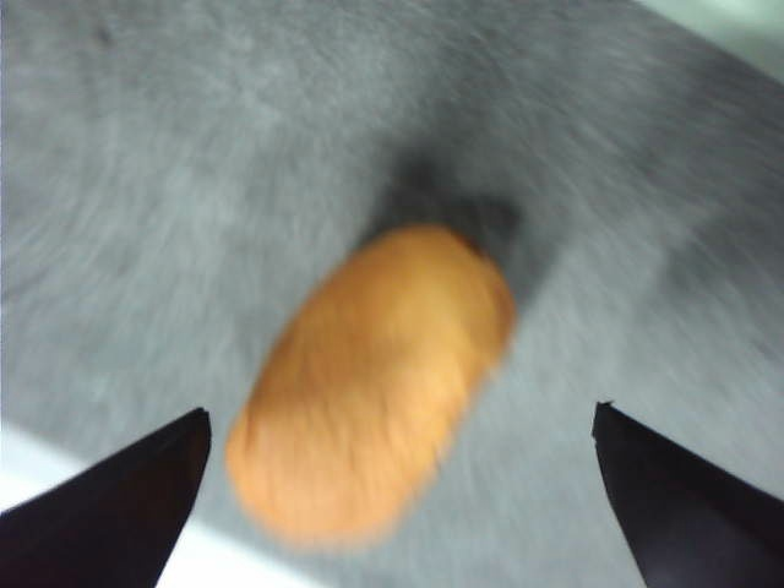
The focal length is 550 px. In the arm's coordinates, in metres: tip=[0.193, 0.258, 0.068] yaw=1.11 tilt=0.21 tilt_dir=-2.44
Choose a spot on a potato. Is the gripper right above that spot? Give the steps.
Potato: pixel (374, 381)
Spot straight below the gripper: (406, 423)
Offset right in the image: about -0.008 m
Offset up in the image: about 0.009 m
Image right, in the arm's axes = (cos(yaw), sin(yaw)) = (cos(1.11), sin(1.11)) = (0.445, 0.896)
Image up, in the arm's axes = (-sin(yaw), cos(yaw)) = (-0.896, 0.445)
Move = offset right * image right + offset up * image up = -0.008 * (0.445, 0.896) + 0.009 * (-0.896, 0.445) = (-0.012, -0.003) m
Goal = tip + move = (0.193, 0.258) + (-0.012, -0.003) = (0.181, 0.255) m
Distance to move = sqrt((-0.012)^2 + (-0.003)^2) = 0.012 m
Lined up (within 0.02 m)? 0.012 < 0.02, so yes
